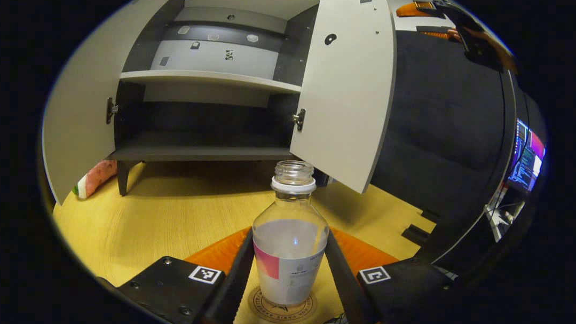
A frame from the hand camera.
the depth at the bottle at x=290, y=245? Measure in mm. Return JSON. Answer: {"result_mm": 102}
the depth at the wooden table at x=173, y=218? Measure in mm. Return JSON. Answer: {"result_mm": 293}
How do pixel x=196, y=85 and pixel x=306, y=157 compare, which is closer to the camera? Return JSON. Answer: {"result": "pixel x=306, y=157"}
Measured from the camera, is pixel x=187, y=247 farther than pixel x=184, y=88? Return JSON. Answer: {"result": false}
Looking at this photo, what's the depth of pixel x=182, y=52? Measure in mm. Return JSON. Answer: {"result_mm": 393}
Find the distance between pixel x=340, y=53 and the camera. Measure in mm. Return JSON. Answer: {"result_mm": 266}
